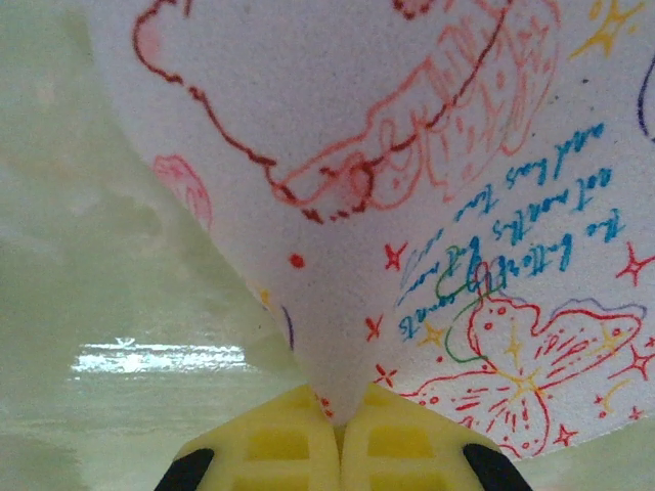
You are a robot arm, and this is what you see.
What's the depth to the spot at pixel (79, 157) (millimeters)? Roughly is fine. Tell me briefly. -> 72 mm from the camera.
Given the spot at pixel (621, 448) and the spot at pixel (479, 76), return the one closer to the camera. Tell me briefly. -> The spot at pixel (479, 76) is the nearer one.
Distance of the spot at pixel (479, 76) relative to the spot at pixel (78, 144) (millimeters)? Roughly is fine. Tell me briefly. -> Best guess: 71 mm.
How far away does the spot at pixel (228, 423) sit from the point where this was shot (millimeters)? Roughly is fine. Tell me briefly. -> About 71 mm from the camera.
